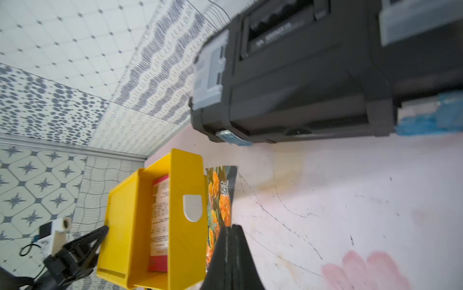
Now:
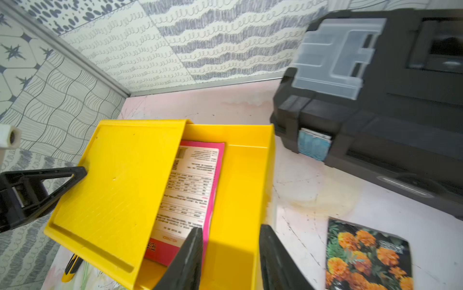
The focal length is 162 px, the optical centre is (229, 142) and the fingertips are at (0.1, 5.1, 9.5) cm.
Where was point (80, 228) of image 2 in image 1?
[110, 264]
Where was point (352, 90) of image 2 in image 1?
[218, 95]
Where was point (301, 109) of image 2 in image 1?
[202, 123]
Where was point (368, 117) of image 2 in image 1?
[226, 109]
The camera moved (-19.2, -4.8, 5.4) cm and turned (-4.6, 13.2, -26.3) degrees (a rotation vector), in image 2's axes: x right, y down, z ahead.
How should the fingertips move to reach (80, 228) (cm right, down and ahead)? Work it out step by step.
Match in image 1: (110, 264)
Lens distortion: small
With the camera's turn undone = (110, 264) rotated by (4.6, -13.2, 26.3) degrees = (-5, 188)
Shift in x = -5 - 80 = -85 px
Pixels from centre = -5 - 229 = -234 px
Depth = (focal length * move right - pixels from centre * move ahead) / shift = (162 * (-19.2) - (-234) * 5.4) / (-85) = (-3110.4 - (-1263.6)) / (-85) = -1846.8 / (-85) = 21.7 cm
Right of the camera ~ -19.9 cm
Down from the camera ~ 10.8 cm
Offset = (right, down, depth) - fingertips = (-19.9, 10.8, 21.7) - (0.1, 5.1, 9.5) = (-20.0, 5.7, 12.2) cm
If I closed now, would that point be between the fingertips? no
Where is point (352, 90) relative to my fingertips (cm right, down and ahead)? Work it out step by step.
Match in image 1: (218, 95)
Lens distortion: small
With the camera's turn undone = (218, 95) rotated by (4.6, -13.2, 26.3) degrees = (207, 71)
Shift in x = 207 - 352 = -145 px
Pixels from centre = 207 - 229 = -22 px
Depth = (focal length * move right - pixels from centre * move ahead) / shift = (162 * (-19.2) - (-22) * 5.4) / (-145) = (-3110.4 - (-118.8)) / (-145) = -2991.6 / (-145) = 20.6 cm
Right of the camera ~ 15.7 cm
Down from the camera ~ -6.1 cm
Offset = (right, down, depth) - fingertips = (15.7, -6.1, 20.6) - (0.1, 5.1, 9.5) = (15.6, -11.2, 11.1) cm
If I closed now, would that point be between the fingertips? no
